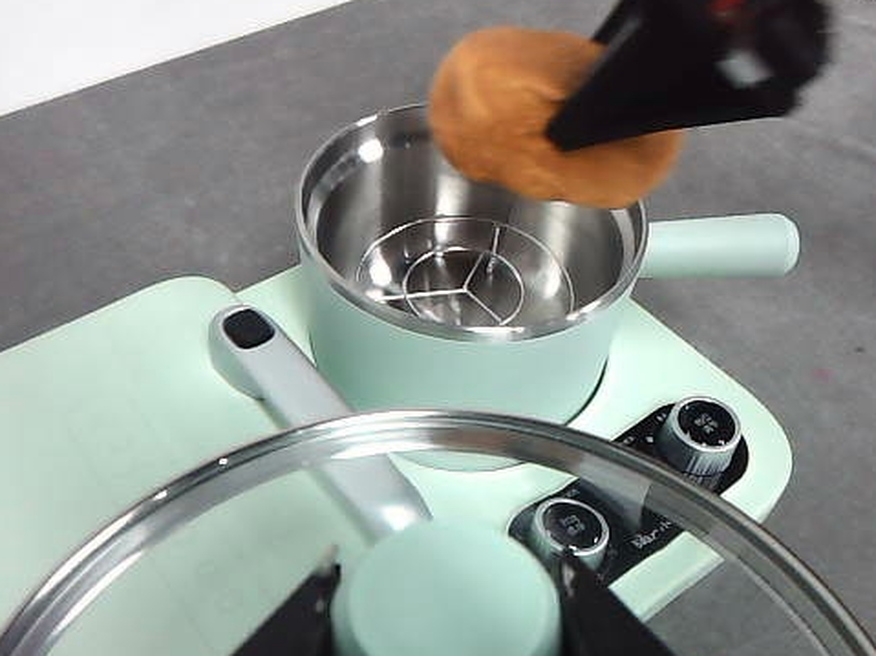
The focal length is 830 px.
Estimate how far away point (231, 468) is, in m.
0.17
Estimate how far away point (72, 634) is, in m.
0.29
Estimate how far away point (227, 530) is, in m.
0.32
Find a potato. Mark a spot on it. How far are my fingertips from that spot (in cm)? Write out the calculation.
Where the fingertips would meet: at (454, 583), depth ~ 12.3 cm
Potato: at (529, 114), depth ~ 30.2 cm
Ahead = object depth - fingertip depth = 30.2 - 12.3 = 17.9 cm
Right of the fingertips ~ 2.9 cm
Down from the fingertips ~ -12.8 cm
Straight-line distance = sqrt(ahead**2 + right**2 + down**2) = sqrt(17.9**2 + 2.9**2 + (-12.8)**2) = 22.2 cm
